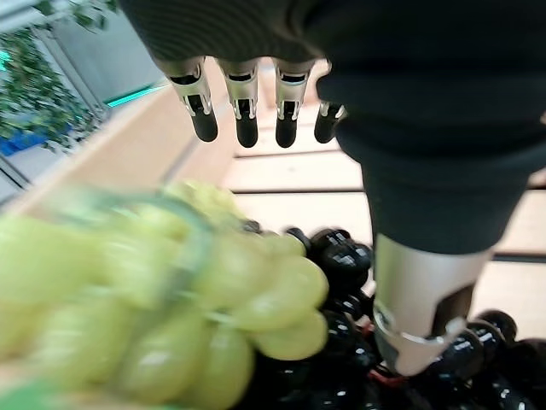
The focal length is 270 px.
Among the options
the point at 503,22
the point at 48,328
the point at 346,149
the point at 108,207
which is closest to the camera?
the point at 503,22

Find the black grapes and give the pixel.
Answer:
[340, 257]

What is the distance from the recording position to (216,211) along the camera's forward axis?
12.3cm

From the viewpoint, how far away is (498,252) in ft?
0.731

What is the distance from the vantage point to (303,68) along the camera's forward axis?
12.1 cm

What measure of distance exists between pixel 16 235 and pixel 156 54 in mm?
72

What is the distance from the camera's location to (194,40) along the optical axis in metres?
0.071

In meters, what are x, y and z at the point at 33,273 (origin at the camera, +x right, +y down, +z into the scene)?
(-0.076, 0.017, 0.083)

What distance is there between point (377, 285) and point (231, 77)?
5.07 inches

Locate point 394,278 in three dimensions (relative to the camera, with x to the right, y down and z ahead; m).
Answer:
(0.031, 0.015, 0.072)

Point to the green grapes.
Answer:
[171, 299]

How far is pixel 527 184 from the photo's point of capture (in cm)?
5.1

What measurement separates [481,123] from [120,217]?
0.112m

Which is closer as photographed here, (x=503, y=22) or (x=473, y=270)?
(x=503, y=22)

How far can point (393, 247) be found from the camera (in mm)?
67

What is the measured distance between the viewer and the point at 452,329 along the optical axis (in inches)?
2.96

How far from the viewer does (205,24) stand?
0.064 metres

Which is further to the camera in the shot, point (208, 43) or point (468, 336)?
point (468, 336)

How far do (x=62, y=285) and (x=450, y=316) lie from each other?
116 millimetres
